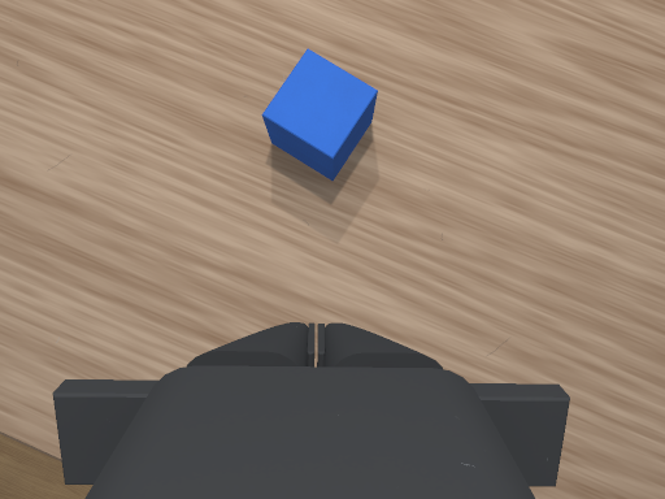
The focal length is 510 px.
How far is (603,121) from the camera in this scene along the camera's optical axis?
28.6cm

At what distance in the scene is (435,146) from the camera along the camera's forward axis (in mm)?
285

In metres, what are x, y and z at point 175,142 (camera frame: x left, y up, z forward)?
(0.088, 0.060, 0.285)

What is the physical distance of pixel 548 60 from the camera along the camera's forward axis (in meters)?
0.292

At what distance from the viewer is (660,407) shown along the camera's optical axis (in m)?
0.265

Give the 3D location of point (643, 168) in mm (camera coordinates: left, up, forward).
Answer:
(-174, 45, 283)

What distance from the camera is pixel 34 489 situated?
3.491 ft

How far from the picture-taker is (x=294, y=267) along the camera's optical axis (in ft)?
0.904

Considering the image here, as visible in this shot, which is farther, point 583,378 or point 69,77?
point 69,77

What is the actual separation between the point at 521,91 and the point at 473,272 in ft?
0.354

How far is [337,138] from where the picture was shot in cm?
24.3

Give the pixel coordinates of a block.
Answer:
(320, 115)

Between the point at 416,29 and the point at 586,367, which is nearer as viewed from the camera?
the point at 586,367

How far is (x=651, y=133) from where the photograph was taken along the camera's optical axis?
28.5 cm

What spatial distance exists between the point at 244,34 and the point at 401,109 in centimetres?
10.1

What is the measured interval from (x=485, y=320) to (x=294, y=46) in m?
0.188

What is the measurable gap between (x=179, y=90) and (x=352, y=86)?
107 millimetres
